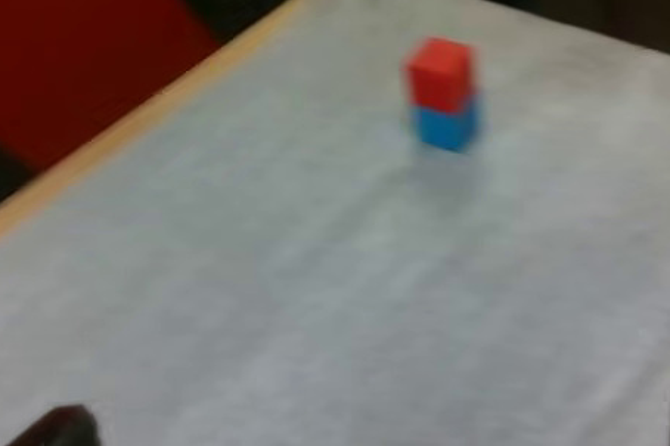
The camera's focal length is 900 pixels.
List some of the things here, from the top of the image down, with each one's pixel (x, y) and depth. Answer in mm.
- red cube: [440, 76], 663 mm
- blue cube: [441, 130], 703 mm

